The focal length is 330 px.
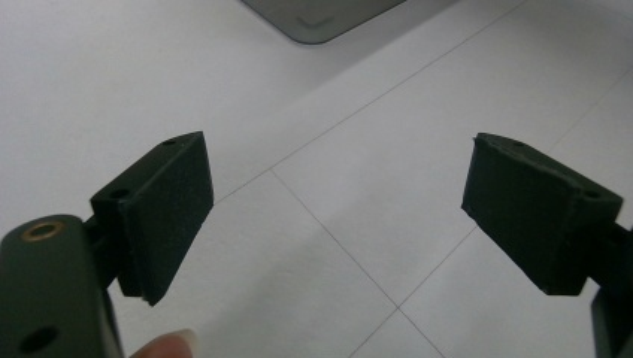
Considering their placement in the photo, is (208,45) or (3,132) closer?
(3,132)

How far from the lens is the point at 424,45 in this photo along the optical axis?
23.4 centimetres

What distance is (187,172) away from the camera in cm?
8.9

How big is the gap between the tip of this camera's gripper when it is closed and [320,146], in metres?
0.077

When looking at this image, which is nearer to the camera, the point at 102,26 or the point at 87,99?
the point at 87,99

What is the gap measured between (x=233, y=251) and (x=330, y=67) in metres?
0.137

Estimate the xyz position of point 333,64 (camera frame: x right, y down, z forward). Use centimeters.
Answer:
(1.2, -7.8, 22.0)

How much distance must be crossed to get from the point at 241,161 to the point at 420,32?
0.169 metres

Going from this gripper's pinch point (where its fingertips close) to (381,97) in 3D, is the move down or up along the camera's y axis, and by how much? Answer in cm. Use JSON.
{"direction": "up", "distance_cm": 4.7}

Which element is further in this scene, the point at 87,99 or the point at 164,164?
the point at 87,99

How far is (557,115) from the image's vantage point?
0.662 ft

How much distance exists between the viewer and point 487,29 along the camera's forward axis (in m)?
0.247

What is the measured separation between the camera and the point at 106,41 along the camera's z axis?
0.749ft

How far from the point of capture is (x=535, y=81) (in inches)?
8.58

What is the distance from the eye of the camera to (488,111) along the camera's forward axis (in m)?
0.202

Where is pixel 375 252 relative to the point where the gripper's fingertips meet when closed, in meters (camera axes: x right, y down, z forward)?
(0.023, 0.039, 0.044)

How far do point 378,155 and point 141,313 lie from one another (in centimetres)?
13.7

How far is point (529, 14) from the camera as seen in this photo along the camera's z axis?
25.9 cm

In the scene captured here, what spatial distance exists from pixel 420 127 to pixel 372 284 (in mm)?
99

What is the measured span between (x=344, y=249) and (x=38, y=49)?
0.811ft

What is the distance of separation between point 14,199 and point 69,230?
0.452 ft

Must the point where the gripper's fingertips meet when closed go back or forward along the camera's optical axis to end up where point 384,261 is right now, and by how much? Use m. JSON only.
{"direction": "forward", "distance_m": 0.042}

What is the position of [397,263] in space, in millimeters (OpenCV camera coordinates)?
(37, 39, 149)

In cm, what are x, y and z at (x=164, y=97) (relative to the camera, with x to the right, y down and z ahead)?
(-9.4, -5.1, 20.1)

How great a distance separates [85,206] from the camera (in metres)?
0.159

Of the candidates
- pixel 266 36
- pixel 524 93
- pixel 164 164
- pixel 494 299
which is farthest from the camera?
pixel 266 36

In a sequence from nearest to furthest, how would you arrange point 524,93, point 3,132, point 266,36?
point 3,132 < point 524,93 < point 266,36
